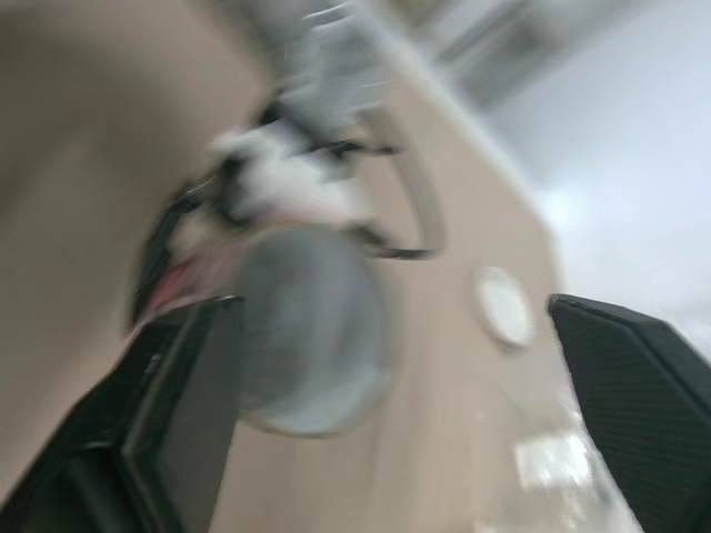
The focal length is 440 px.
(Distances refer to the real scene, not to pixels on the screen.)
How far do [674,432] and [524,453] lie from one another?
39.3cm

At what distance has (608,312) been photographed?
0.08 metres

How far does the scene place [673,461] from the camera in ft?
0.21

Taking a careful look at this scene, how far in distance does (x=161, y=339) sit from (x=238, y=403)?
0.03 m

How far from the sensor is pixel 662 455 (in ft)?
0.22

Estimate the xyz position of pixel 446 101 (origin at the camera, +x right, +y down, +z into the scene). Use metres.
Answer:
(0.155, -0.291, 0.762)

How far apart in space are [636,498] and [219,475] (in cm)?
7.2

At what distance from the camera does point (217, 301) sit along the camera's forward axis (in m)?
0.08

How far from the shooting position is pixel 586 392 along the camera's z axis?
87 mm

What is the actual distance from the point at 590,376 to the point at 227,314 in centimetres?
7.2

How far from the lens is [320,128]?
23.6 centimetres

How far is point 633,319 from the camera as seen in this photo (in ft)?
0.25

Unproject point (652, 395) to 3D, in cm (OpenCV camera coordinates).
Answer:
(4.6, 2.0, 6.7)

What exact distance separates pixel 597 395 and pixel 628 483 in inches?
0.60

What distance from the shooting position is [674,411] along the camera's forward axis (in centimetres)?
6.3

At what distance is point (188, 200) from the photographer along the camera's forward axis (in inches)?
8.79

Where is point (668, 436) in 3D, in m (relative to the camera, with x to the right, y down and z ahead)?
(0.047, 0.026, 0.064)
